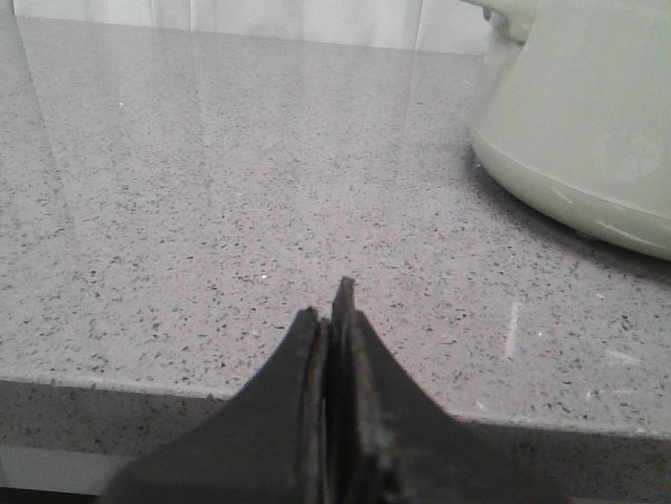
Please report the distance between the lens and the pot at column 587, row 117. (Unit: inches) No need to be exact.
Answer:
I'd estimate 10 in.
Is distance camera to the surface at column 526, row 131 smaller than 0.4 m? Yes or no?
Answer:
Yes
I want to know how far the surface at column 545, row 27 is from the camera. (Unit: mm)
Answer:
Its depth is about 259 mm.
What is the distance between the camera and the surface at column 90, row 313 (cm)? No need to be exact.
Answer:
21 cm, roughly.
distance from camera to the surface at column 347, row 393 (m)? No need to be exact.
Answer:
0.10 m.
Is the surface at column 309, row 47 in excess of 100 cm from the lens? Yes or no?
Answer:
No
